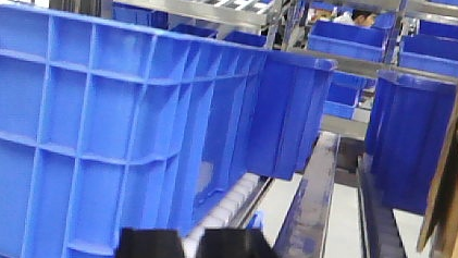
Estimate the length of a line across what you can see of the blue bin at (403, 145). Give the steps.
Physical span ≈ 16.8 cm
Edge pixels: (391, 207), (418, 78)
Apparent span = √((418 - 391)² + (207 - 78)²) = 132 px
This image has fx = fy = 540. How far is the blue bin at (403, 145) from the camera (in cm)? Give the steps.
Depth = focal length × physical span / apparent span = 540 × 16.8 / 132 = 68.7 cm
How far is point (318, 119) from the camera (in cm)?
81.3
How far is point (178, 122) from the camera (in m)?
0.353
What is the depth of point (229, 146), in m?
0.560
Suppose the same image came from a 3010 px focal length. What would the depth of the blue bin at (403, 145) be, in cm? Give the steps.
Depth = focal length × physical span / apparent span = 3010 × 16.8 / 132 = 383.1 cm
